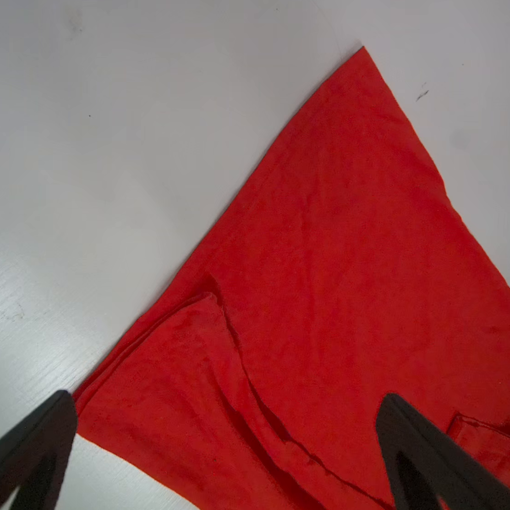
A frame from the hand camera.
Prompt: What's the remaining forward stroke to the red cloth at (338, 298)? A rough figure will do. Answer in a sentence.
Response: The along-axis distance from the fingertips to the red cloth works out to 17 centimetres.

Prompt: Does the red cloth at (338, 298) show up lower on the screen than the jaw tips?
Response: No.

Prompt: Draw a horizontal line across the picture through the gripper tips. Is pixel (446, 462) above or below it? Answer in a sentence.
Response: In the picture, pixel (446, 462) is below the gripper tips.

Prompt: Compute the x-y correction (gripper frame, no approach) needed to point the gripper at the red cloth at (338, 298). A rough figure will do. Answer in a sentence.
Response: In gripper coordinates, pointing the fingers straight at the red cloth at (338, 298) calls for a shift of 11 centimetres right and 9 centimetres down.

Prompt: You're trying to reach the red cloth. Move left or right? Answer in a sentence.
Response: In this image, the red cloth sits on the gripper's right.

